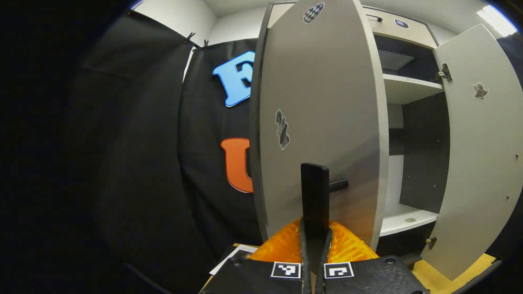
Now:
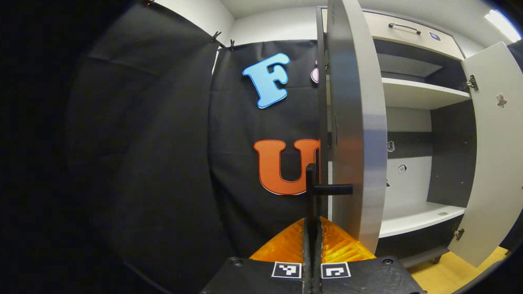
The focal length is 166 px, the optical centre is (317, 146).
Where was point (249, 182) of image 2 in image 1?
[217, 180]
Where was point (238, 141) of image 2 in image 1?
[206, 140]
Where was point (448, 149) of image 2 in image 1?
[420, 147]
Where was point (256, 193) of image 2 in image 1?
[223, 190]
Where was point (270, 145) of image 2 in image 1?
[236, 144]
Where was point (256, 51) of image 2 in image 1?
[227, 50]
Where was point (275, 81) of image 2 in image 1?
[243, 80]
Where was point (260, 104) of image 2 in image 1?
[228, 103]
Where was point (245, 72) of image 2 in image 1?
[215, 71]
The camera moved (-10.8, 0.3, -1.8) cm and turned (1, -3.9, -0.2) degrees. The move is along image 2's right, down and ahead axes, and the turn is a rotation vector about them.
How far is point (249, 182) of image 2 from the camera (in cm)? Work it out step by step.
Match in image 1: (217, 180)
Lens distortion: too large to triangulate
Depth by eye ≈ 71.1 cm
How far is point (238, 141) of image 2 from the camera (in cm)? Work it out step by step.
Match in image 1: (206, 140)
Lens distortion: too large to triangulate
Depth by eye ≈ 70.7 cm
